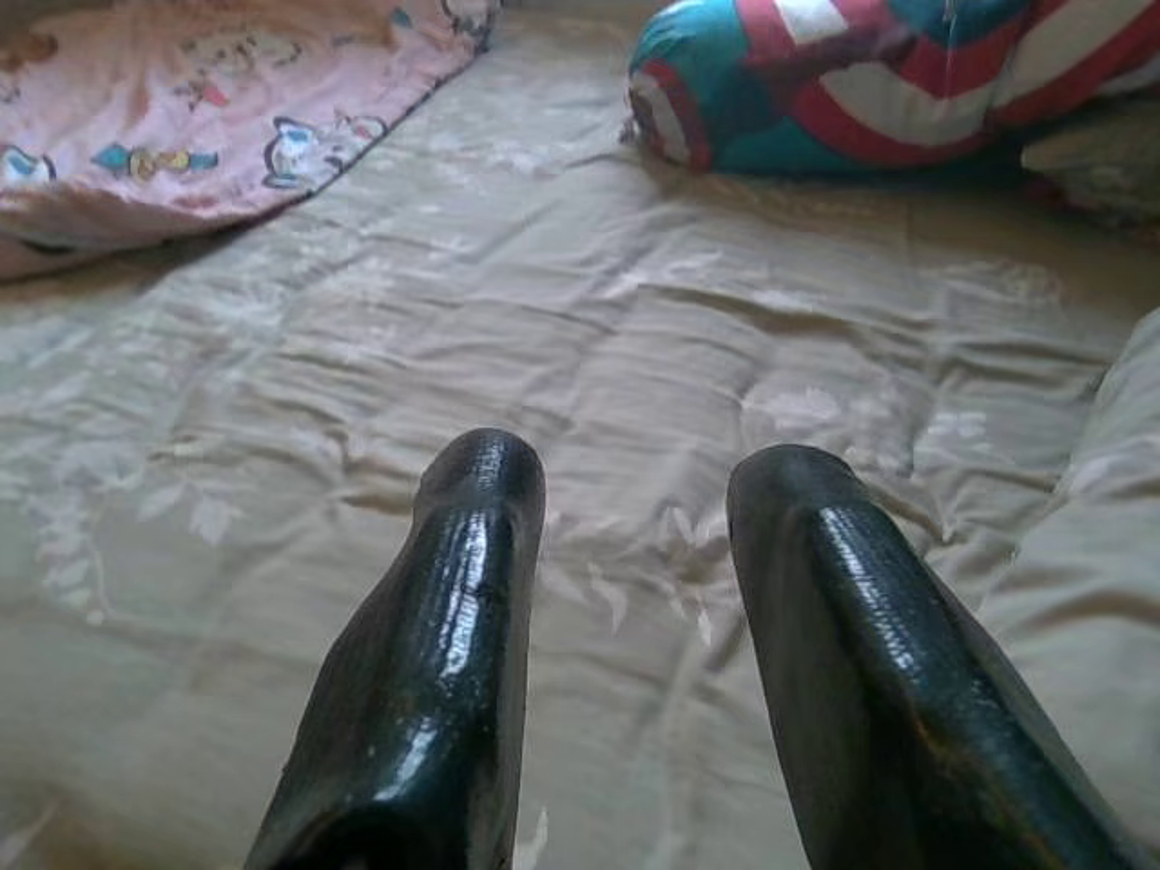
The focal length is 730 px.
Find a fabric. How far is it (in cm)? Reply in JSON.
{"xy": [747, 86], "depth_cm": 81.5}
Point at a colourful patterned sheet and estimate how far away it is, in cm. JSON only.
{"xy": [164, 118], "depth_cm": 89.0}
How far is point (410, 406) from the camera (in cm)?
58.1
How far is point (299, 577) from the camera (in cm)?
45.7
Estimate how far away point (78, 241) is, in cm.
67.3
